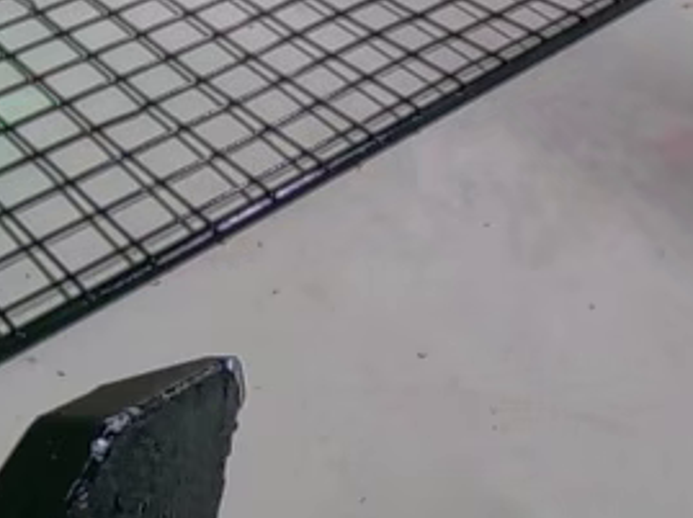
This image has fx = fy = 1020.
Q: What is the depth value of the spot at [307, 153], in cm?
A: From the lens, the spot at [307, 153] is about 20.9 cm away.
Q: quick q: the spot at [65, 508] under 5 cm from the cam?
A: no
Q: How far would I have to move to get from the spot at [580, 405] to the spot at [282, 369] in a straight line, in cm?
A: The segment joining the spot at [580, 405] and the spot at [282, 369] has a length of 4.7 cm.
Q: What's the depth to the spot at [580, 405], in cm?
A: Seen from the camera, the spot at [580, 405] lies at a depth of 15.2 cm.
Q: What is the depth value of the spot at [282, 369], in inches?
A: Looking through the camera, the spot at [282, 369] is about 6.4 in away.
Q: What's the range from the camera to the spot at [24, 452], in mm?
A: Relative to the camera, the spot at [24, 452] sits at a depth of 78 mm.
